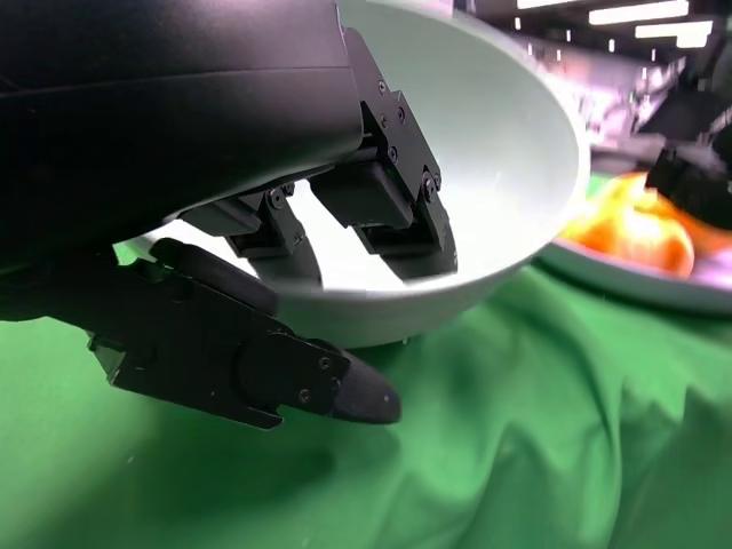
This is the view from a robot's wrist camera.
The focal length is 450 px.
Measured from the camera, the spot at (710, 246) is 13 inches away.
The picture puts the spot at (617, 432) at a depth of 7 inches.
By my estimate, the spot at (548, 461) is 6 inches from the camera.
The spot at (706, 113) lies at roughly 66 inches from the camera.
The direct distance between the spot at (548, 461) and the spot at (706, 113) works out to 81 inches.
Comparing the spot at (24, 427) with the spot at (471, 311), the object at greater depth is the spot at (471, 311).
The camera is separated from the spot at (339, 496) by 5 inches.
